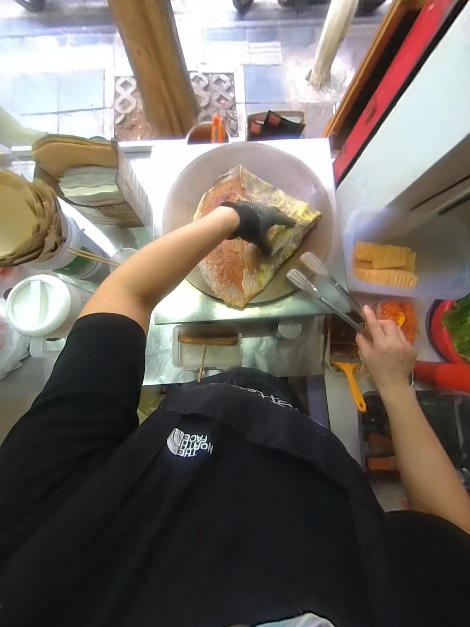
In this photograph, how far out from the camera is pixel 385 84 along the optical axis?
58.3cm

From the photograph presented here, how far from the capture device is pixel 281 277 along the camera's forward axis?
49.1 cm

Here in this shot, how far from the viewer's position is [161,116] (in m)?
1.794

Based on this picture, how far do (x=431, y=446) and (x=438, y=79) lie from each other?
2.219ft

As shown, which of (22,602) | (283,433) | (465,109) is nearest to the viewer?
(22,602)

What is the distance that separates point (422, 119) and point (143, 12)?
188.4 centimetres

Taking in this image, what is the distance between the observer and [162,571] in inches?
5.50

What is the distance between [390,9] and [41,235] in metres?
0.940

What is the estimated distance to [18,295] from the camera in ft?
1.497

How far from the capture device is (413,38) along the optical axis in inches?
19.43

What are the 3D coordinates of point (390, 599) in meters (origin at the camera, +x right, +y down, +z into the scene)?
(0.118, 0.215, 0.163)

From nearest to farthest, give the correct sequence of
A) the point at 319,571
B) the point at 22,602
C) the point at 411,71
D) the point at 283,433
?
1. the point at 22,602
2. the point at 319,571
3. the point at 283,433
4. the point at 411,71

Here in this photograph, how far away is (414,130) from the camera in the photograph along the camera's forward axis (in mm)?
483

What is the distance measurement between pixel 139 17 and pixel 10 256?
1897 millimetres

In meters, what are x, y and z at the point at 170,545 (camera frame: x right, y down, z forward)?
(-0.045, 0.160, 0.149)

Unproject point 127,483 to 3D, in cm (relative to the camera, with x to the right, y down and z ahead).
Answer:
(-8.0, 12.6, 16.0)

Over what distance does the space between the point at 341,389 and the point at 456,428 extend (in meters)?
0.366

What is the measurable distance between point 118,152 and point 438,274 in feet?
3.225

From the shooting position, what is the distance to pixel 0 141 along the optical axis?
1.001 meters

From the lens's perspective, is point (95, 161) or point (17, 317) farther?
point (95, 161)

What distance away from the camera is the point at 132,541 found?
0.142 metres

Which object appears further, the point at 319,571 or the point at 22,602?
the point at 319,571
